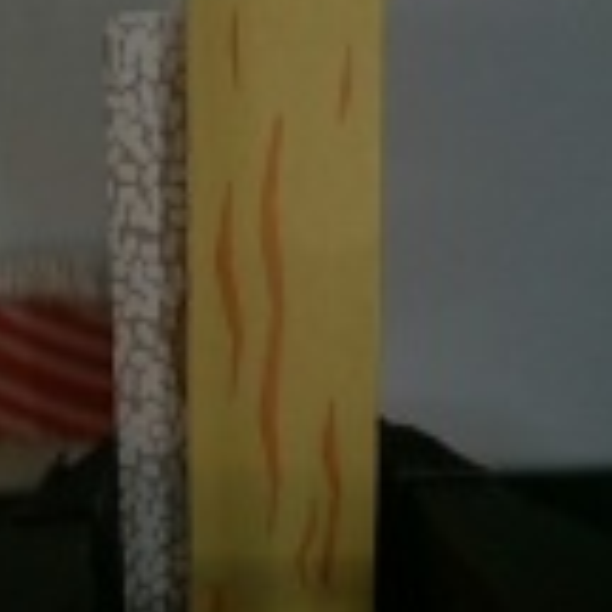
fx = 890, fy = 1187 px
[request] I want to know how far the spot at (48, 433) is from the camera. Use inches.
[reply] 8.4
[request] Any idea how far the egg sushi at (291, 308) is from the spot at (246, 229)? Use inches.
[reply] 0.4
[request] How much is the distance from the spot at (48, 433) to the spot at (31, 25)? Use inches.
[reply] 3.2
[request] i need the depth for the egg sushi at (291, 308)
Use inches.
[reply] 4.8
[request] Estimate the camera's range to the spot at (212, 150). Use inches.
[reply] 4.8
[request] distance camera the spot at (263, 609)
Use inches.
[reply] 5.0
